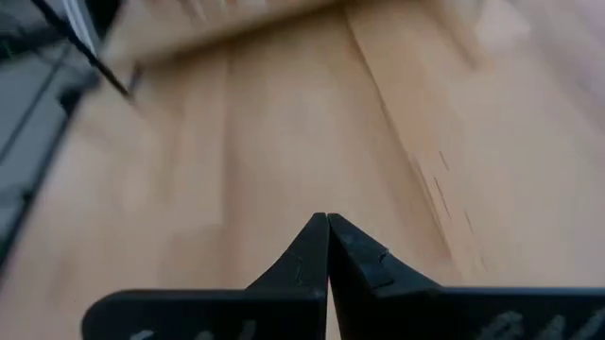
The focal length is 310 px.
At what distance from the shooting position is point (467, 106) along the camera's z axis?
0.222 meters

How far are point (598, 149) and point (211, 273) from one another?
0.815 ft

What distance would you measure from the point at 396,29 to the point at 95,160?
32.1 cm

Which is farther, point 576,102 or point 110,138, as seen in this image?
point 110,138

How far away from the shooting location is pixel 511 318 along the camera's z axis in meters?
0.036

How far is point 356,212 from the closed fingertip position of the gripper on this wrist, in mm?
92

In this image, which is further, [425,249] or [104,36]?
[104,36]

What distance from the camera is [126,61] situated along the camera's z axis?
1.055 feet

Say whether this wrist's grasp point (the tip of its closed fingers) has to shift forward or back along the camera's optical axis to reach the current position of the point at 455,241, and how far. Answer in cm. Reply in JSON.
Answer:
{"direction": "forward", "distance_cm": 6.2}

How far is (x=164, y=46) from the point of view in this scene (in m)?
0.316

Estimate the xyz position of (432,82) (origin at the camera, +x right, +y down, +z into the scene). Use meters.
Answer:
(0.105, -0.072, 0.243)

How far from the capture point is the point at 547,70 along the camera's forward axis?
0.221 meters

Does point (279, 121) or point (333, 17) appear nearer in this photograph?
point (279, 121)

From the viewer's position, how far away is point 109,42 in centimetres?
34.5

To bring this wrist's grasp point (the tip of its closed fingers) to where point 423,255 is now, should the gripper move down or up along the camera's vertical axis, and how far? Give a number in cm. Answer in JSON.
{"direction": "down", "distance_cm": 2.8}

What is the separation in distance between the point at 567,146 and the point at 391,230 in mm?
119

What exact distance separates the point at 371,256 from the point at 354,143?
6.47 inches

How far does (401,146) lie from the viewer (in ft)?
0.711

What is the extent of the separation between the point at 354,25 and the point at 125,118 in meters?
0.264

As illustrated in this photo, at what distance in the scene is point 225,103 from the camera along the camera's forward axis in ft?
0.979

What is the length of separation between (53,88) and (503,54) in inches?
21.09

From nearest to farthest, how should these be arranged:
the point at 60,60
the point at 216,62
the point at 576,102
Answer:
the point at 576,102 → the point at 216,62 → the point at 60,60

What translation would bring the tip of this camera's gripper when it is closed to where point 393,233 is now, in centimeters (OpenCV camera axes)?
(4.5, 1.8, 7.4)

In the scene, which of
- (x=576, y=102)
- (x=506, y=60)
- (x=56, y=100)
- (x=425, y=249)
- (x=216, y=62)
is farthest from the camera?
(x=56, y=100)

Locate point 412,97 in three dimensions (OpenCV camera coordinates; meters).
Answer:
(0.088, -0.059, 0.240)

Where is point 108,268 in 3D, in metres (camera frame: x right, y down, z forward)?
(-0.141, 0.071, 0.224)

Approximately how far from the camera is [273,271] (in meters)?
0.065
